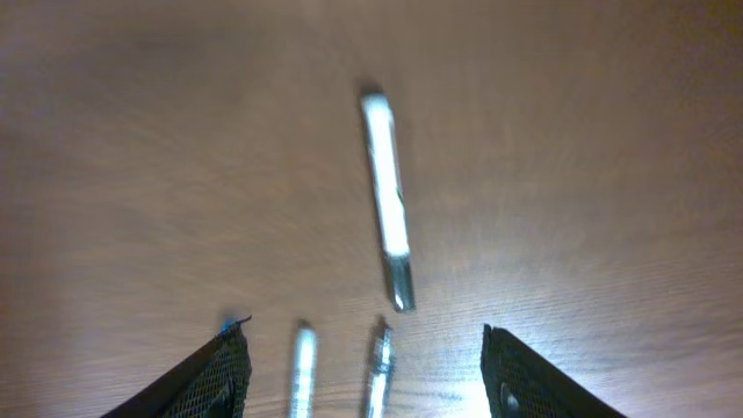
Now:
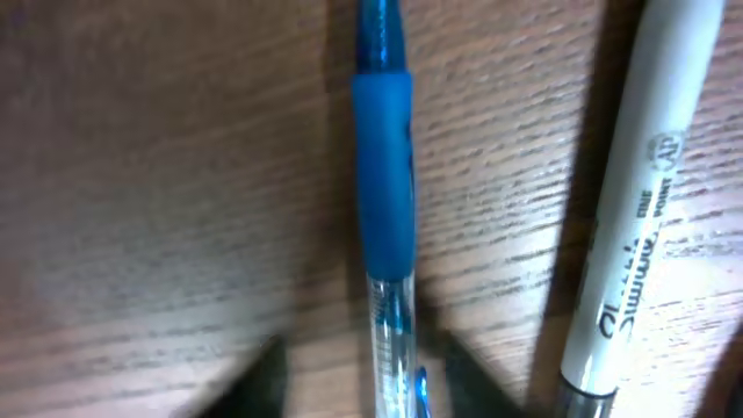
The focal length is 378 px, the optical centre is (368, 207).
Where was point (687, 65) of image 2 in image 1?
[305, 350]
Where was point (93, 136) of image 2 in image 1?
[133, 344]
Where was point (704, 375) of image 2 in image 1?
out of view
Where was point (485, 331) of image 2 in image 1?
out of view
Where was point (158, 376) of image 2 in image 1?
out of view
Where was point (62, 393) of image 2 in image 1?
out of view
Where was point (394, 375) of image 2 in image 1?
out of view
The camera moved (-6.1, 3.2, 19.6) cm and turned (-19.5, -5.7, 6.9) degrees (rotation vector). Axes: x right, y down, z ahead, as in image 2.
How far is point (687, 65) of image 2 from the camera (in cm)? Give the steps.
Match in image 1: (305, 350)
Lens distortion: small
With the camera's turn undone = (305, 350) rotated by (19.5, 5.7, -6.9) degrees = (355, 218)
Disparity in x = 355 − 687 = -332 px
Pixels from centre = 355 − 368 = -13 px
Depth = (focal length × move right − pixels from centre × move ahead) / disparity = (378 × (-6.1) − (-13) × 19.6) / (-332) = (-2305.8 − (-254.8)) / (-332) = -2051 / (-332) = 6.2 cm
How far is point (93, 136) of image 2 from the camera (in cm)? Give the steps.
Match in image 1: (133, 344)
Lens distortion: small
With the camera's turn undone = (133, 344) rotated by (19.5, 5.7, -6.9) degrees = (204, 228)
Disparity in x = 204 − 93 = 111 px
Pixels from centre = 204 − 368 = -164 px
Depth = (focal length × move right − pixels from centre × move ahead) / disparity = (378 × (-6.1) − (-164) × 19.6) / 111 = (-2305.8 − (-3214.4)) / 111 = 908.6 / 111 = 8.2 cm
